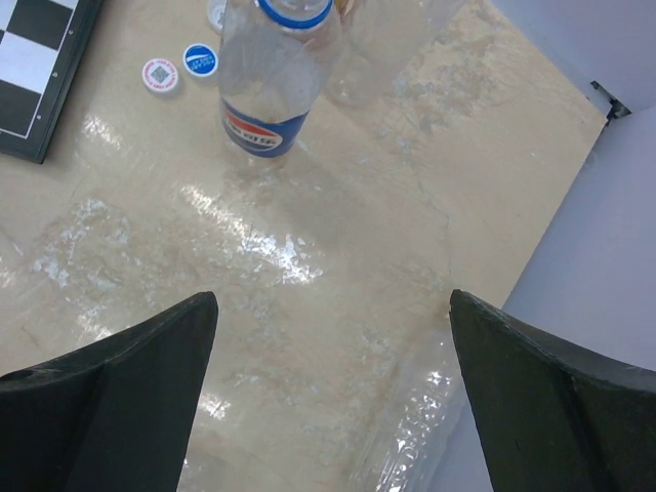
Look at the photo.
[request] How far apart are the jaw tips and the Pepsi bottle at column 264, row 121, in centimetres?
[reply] 13 cm.
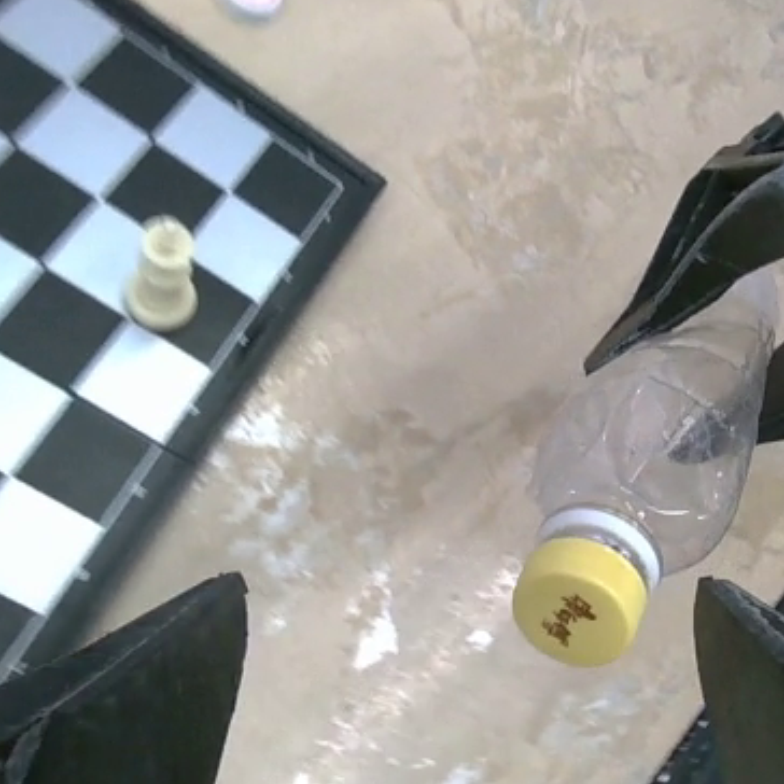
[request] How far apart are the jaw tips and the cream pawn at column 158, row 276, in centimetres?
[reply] 20 cm.
